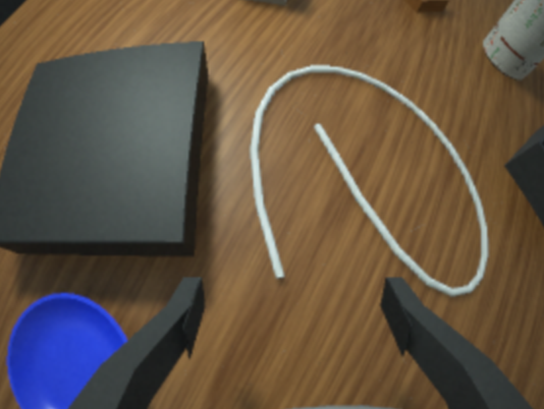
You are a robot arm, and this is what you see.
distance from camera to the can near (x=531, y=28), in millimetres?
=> Approx. 247 mm
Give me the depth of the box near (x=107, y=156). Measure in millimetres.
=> Approx. 198 mm
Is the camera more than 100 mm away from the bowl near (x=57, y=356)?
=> Yes
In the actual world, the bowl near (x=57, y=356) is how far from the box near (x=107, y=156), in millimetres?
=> Approx. 144 mm
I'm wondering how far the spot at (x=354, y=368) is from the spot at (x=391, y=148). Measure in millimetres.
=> Approx. 172 mm
